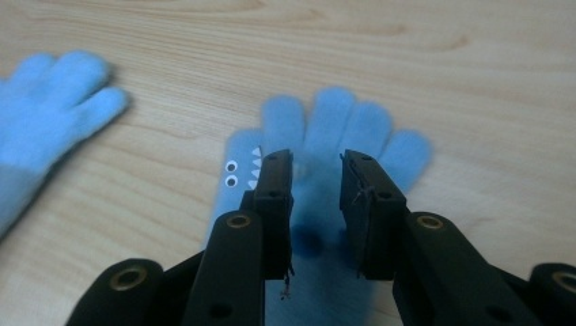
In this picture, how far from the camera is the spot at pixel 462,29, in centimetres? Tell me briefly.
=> From where the picture was taken, the spot at pixel 462,29 is about 16.3 centimetres away.
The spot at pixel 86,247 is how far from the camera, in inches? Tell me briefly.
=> Looking through the camera, the spot at pixel 86,247 is about 5.1 inches away.
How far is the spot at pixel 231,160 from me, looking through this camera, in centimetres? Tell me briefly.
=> From where the picture was taken, the spot at pixel 231,160 is about 14.0 centimetres away.
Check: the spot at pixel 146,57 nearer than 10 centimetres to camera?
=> Nope
